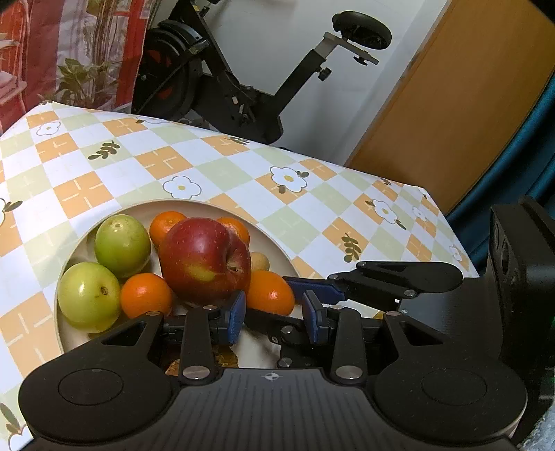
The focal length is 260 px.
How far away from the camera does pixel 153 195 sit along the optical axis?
248 millimetres

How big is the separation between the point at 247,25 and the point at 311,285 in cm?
122.1

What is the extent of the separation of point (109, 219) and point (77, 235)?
6.8cm

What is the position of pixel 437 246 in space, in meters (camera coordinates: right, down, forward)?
(0.306, 0.021, 0.413)

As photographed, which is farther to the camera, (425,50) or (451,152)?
(451,152)

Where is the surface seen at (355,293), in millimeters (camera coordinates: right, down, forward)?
(60, 43, 179)

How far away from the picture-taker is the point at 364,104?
1.00 m

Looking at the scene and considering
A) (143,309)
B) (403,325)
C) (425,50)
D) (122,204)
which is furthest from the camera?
(425,50)

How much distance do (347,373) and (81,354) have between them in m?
0.08

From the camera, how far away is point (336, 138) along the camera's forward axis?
3.792ft

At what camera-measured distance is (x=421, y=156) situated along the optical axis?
1.753ft

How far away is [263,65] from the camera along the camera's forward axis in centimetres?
100.4

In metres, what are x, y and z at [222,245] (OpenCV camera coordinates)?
(-0.032, 0.006, 0.162)

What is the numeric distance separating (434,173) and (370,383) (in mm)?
651

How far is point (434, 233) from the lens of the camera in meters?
0.44

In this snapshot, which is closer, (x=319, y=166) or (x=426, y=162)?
(x=319, y=166)

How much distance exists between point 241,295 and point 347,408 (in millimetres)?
96

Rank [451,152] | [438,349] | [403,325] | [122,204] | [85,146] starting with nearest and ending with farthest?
[438,349] → [403,325] → [122,204] → [85,146] → [451,152]

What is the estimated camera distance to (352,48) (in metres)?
0.66

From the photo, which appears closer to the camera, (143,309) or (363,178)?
(143,309)

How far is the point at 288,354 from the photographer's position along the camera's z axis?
0.13 m

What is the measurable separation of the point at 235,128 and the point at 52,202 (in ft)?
2.86

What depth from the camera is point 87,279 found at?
0.13 metres
